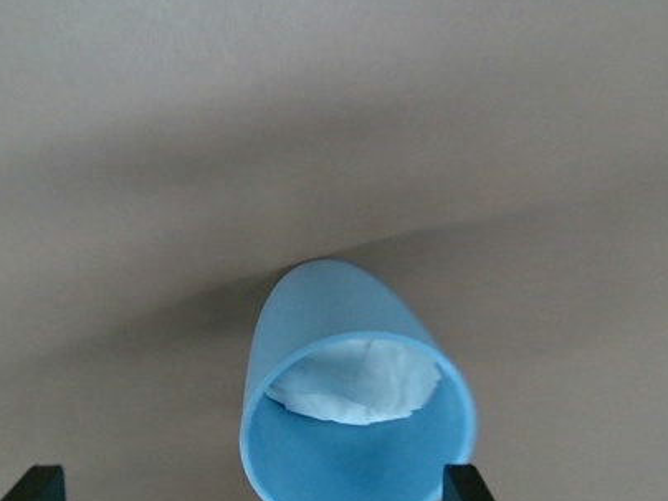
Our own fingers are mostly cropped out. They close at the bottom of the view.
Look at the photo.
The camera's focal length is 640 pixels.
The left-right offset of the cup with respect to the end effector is 3 cm to the right.
